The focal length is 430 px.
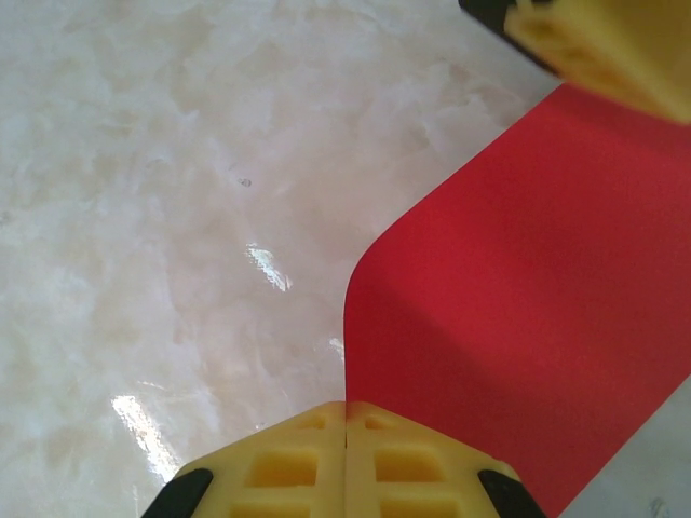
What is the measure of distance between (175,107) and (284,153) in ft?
0.189

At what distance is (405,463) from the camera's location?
2.79 inches

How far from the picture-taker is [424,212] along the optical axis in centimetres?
15.8

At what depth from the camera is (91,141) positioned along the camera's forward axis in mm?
186

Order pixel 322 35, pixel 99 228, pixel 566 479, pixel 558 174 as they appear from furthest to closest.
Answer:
pixel 322 35 > pixel 99 228 > pixel 558 174 > pixel 566 479

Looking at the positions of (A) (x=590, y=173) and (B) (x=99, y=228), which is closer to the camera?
(A) (x=590, y=173)

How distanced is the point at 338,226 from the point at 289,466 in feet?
0.341

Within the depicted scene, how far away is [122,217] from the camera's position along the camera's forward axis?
0.172 m

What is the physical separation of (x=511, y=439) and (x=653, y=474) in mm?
43

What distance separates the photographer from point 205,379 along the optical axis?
14.9 centimetres

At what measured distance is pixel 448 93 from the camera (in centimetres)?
17.8

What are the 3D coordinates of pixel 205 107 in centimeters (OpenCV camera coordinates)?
(-6.2, -6.9, 18.7)

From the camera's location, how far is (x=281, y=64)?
191mm

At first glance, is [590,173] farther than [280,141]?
No

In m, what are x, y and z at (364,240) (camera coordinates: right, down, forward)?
(0.007, -0.009, 0.160)

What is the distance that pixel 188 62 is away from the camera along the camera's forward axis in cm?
19.6

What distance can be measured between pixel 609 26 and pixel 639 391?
10.9 centimetres
